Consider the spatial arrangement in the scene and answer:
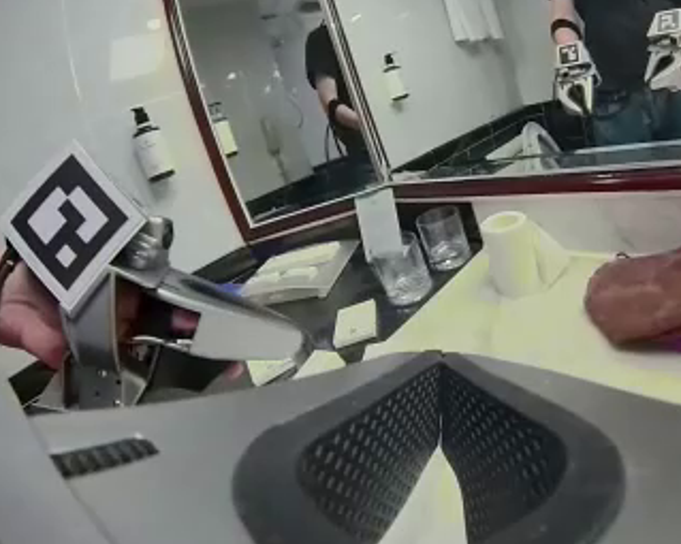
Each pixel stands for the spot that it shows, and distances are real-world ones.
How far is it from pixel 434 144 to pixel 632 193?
3.178 ft

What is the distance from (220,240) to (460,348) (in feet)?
2.15

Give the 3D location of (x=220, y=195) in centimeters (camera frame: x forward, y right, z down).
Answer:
(81.0, -30.4, -17.9)

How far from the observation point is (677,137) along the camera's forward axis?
0.55 metres

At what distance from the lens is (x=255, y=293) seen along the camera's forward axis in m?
0.70

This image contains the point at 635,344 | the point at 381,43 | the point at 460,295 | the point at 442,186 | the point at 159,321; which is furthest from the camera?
the point at 381,43

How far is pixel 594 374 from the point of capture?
0.25 meters

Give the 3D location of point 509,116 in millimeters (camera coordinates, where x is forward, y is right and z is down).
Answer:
(1412, 882, -822)

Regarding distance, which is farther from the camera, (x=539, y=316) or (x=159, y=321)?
(x=539, y=316)

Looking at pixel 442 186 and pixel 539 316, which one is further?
pixel 442 186

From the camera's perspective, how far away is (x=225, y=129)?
0.88 meters

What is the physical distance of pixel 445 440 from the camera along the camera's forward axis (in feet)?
0.35

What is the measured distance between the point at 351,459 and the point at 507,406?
1.58 inches

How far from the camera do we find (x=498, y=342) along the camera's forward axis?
353 millimetres

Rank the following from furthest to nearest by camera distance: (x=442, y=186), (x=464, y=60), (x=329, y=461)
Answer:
(x=464, y=60) → (x=442, y=186) → (x=329, y=461)

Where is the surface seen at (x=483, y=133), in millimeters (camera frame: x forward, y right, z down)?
(1307, 657, -645)

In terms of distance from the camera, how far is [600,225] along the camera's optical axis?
1.121 ft

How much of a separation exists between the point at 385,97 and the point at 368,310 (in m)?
0.82

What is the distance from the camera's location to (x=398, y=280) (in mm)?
495

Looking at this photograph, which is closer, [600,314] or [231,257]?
[600,314]

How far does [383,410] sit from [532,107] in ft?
6.48

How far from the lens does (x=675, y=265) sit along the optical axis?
228mm
